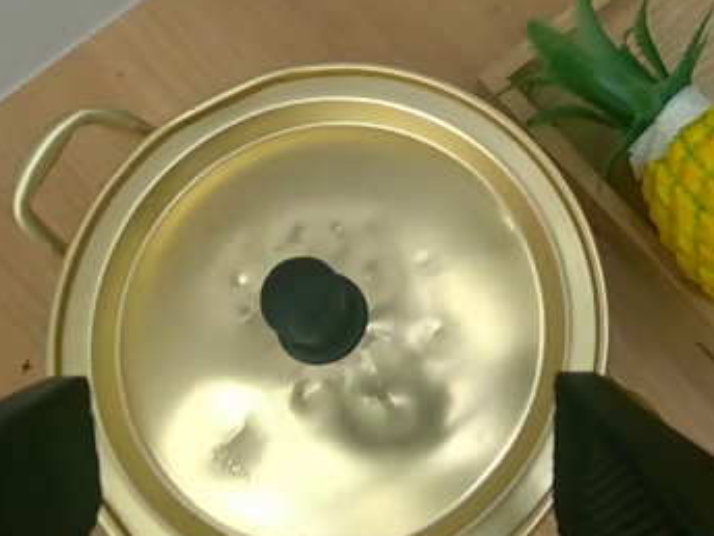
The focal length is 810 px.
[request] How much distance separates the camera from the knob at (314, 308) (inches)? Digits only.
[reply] 8.6
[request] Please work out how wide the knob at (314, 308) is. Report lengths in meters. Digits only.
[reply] 0.034
